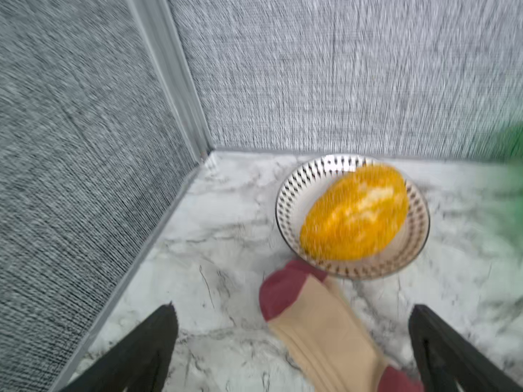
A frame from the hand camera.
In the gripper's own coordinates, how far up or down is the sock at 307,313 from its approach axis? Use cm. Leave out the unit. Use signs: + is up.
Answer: -12.7
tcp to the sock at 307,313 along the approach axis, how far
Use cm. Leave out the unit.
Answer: 9.4
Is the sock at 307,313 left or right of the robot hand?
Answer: right
